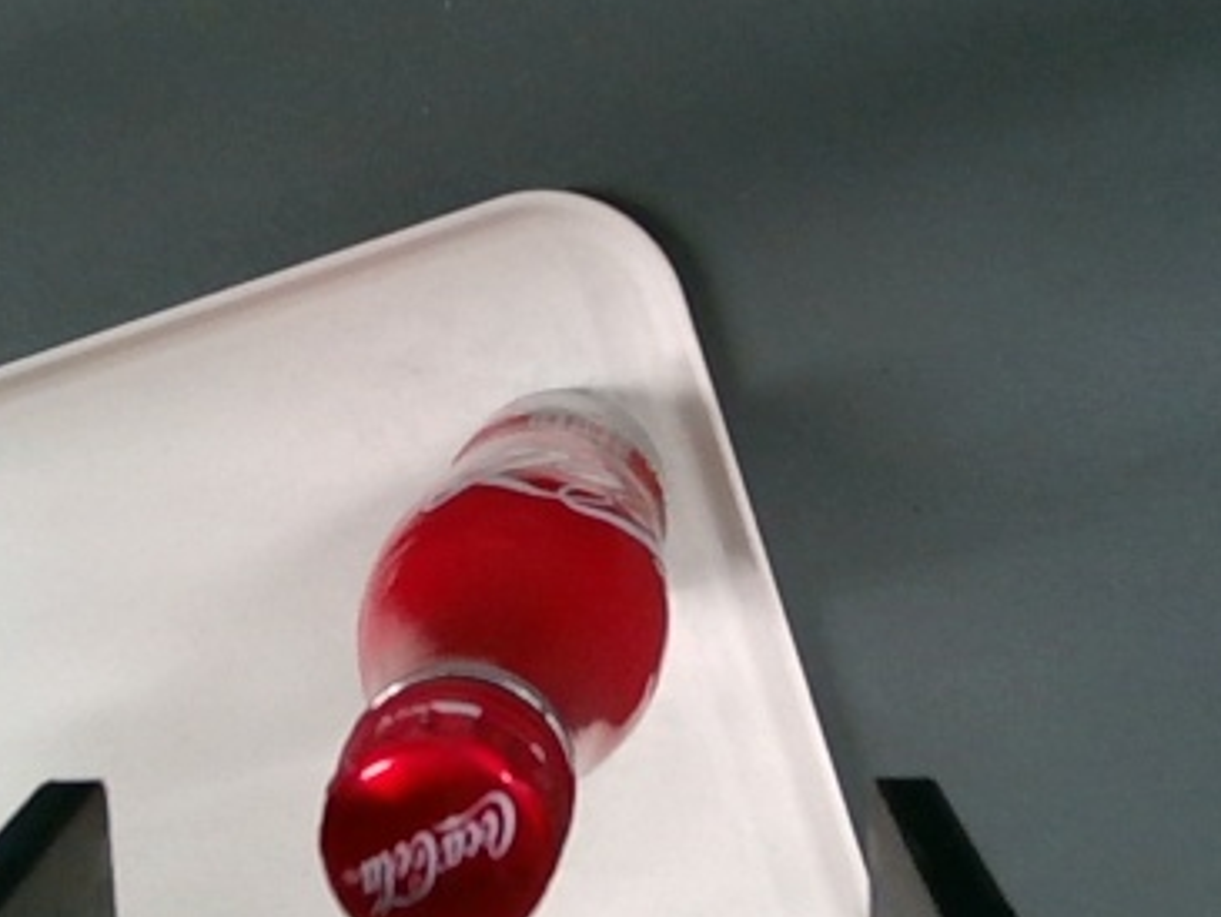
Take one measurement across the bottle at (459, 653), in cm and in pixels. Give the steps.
True size ~ 4.6 cm
Edge pixels: (362, 605), (623, 735)
Size in the image = sqrt((623 - 362)**2 + (735 - 605)**2) = 292 px
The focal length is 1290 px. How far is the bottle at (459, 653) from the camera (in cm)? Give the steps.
Depth = focal length * true size / size in the image = 1290 * 4.6 / 292 = 20.3 cm
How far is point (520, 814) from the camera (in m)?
0.143
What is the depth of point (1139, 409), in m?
0.313
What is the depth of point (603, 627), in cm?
19.5
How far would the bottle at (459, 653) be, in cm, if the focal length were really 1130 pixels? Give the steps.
Depth = focal length * true size / size in the image = 1130 * 4.6 / 292 = 17.8 cm
